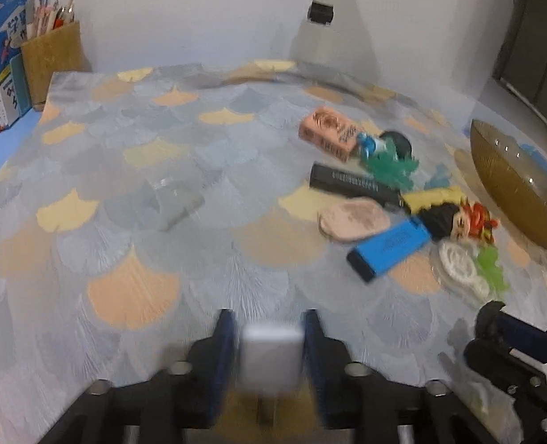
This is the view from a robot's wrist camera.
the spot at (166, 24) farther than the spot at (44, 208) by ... 15.8 cm
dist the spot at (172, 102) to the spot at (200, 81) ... 5.3 cm
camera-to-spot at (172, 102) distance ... 28.8 cm
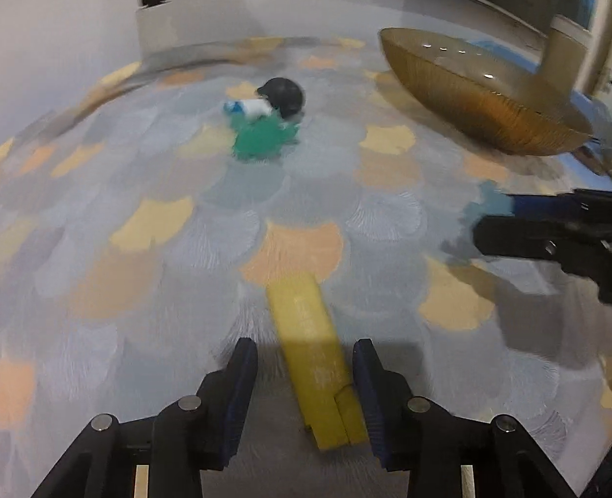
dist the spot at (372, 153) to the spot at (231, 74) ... 19.3 cm
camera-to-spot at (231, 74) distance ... 29.0 cm
